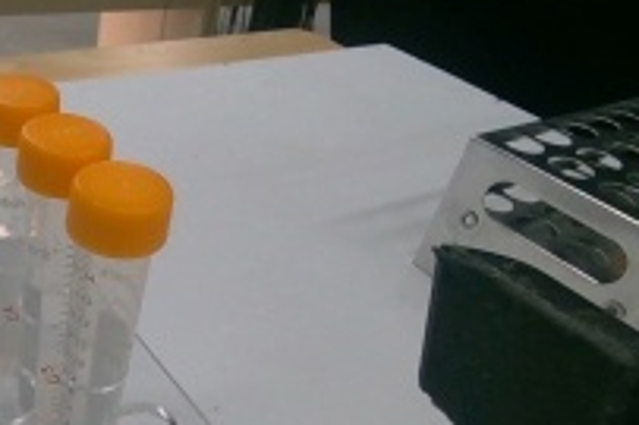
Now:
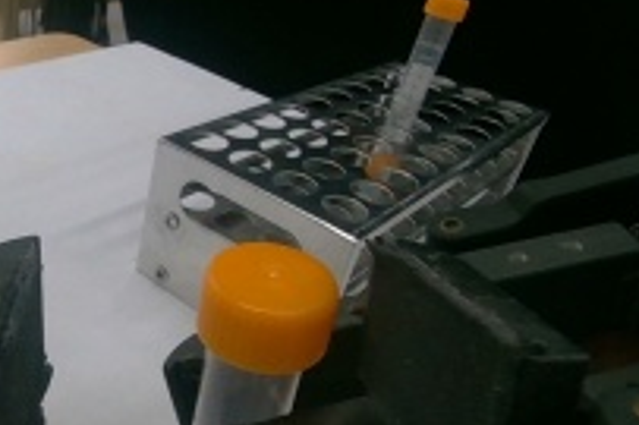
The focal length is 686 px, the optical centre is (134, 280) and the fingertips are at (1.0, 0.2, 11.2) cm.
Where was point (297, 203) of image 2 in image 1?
[630, 212]
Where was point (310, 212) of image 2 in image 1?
out of view
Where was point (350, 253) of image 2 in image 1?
out of view
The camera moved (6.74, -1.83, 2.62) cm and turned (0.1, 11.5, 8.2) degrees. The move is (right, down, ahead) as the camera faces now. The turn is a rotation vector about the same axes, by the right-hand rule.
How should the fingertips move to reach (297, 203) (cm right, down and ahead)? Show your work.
Match in image 1: (630, 212)
Lens distortion: small
Corrected for the turn = (630, 212) rotated by (-0.1, -11.5, -8.2) degrees = (433, 167)
Parallax in x = 433 - 297 = 136 px
Pixels from centre = 433 - 134 = 299 px
Depth = (focal length × move right - pixels from centre × move ahead) / parallax = (686 × 6.74 - 299 × 2.62) / 136 = (4623.64 - 783.38) / 136 = 3840.26 / 136 = 28.2 cm
Right of the camera = (x - centre x) × depth / focal length = (297 - 134) × 28.2 / 686 = 6.7 cm
Down from the camera = (y - centre y) × depth / focal length = (203 - 280) × 28.2 / 686 = -3.2 cm
Offset = (right, down, depth) - fingertips = (6.7, -3.2, 28.2) - (1.0, 0.2, 11.2) = (5.7, -3.4, 17.0) cm
Would the fingertips close on that exact spot? no
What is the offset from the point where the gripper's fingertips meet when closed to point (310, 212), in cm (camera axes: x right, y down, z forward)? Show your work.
Match in image 1: out of view, so can't triangulate
Depth ≈ 26.9 cm
Right of the camera = (x - centre x) × depth / focal length = (310 - 134) × 26.9 / 686 = 6.9 cm
Down from the camera = (y - centre y) × depth / focal length = (212 - 280) × 26.9 / 686 = -2.7 cm
Offset = (right, down, depth) - fingertips = (6.9, -2.7, 26.9) - (1.0, 0.2, 11.2) = (5.9, -2.9, 15.7) cm
Would the fingertips close on that exact spot? no
